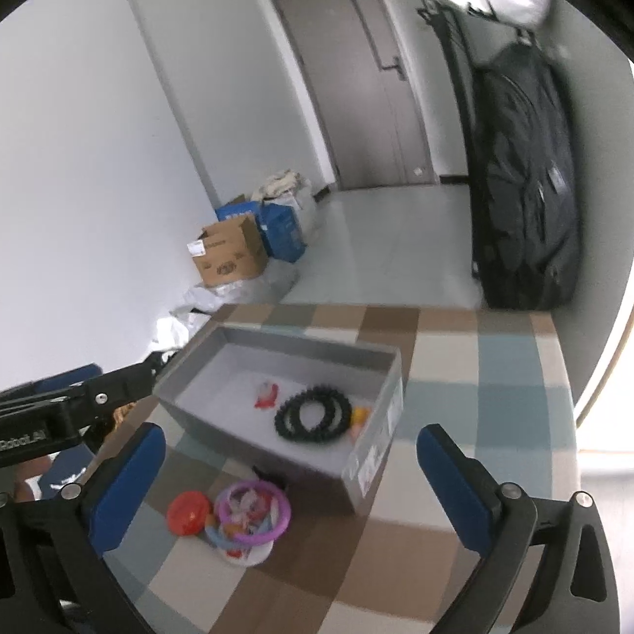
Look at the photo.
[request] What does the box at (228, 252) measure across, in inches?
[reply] roughly 12 inches
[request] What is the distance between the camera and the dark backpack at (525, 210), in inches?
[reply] I'd say 11 inches.
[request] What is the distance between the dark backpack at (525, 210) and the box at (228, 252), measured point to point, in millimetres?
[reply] About 1046 millimetres, straight-line.
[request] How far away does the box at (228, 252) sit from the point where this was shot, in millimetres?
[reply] Somewhere near 1152 millimetres.
